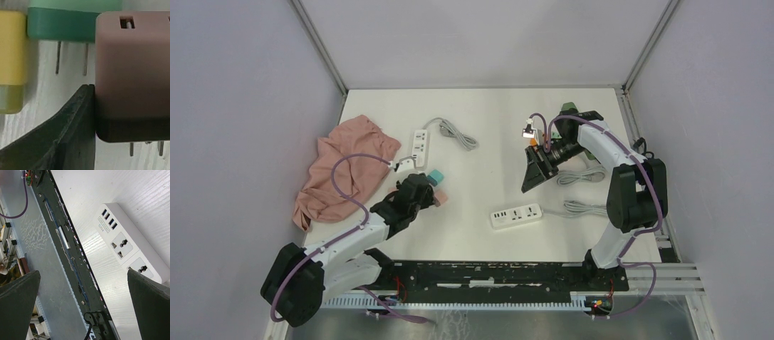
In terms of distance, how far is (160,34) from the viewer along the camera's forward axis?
0.121 metres

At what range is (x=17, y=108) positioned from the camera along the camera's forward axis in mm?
173

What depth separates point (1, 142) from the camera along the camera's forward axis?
7.72 inches

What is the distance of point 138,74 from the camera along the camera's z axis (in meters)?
0.126

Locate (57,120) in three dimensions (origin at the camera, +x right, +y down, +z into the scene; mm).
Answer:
(-7, 10, 109)

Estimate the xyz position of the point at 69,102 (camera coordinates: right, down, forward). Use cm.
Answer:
(-0.4, 0.6, 12.6)

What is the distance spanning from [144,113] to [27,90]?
0.259ft

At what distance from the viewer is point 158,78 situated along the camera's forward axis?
0.126 m

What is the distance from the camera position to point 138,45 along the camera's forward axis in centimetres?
12.2

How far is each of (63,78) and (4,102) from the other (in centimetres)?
3.5

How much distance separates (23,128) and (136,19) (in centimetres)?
9.2

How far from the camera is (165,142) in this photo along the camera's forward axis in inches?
7.90

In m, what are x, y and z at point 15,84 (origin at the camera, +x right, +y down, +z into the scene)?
(-0.029, -0.001, 0.170)

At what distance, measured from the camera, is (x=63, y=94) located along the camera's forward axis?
0.641 ft

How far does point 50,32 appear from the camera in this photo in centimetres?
16.5

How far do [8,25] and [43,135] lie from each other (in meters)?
0.080
